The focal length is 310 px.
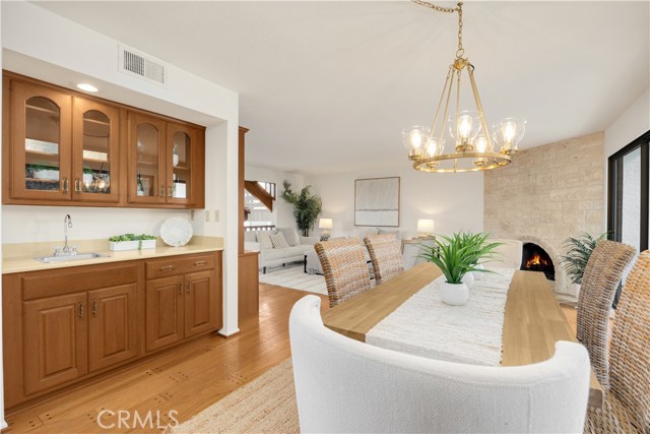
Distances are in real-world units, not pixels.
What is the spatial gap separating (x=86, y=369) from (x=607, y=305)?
298 centimetres

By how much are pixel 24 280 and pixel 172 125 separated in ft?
5.21

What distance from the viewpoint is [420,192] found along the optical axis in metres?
6.95

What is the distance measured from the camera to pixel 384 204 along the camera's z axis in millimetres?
7391

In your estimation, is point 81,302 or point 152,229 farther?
point 152,229

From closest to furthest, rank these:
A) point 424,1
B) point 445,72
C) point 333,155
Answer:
point 424,1 → point 445,72 → point 333,155

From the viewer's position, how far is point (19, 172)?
1924mm

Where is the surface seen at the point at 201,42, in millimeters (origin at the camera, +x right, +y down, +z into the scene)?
(-811, -1148, 2045)

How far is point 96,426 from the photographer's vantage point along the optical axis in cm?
172

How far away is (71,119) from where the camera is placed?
216 centimetres

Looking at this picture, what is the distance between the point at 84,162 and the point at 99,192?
232 mm

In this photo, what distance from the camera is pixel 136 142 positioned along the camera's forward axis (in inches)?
99.9

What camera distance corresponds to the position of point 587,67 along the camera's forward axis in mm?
2311

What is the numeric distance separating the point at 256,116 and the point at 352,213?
474 cm

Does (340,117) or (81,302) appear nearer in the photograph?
(81,302)

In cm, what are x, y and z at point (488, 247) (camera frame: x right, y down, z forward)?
(83, 16, 159)

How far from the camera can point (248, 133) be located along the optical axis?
4.28 meters

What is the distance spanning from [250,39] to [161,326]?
2.23 metres

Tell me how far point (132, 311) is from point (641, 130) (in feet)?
15.1

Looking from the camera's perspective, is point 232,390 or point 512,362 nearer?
point 512,362

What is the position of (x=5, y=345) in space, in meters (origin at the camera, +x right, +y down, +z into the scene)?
(-1.76, 0.70, 1.71)

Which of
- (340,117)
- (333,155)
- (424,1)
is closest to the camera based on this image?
(424,1)

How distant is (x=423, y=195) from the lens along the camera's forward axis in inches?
273
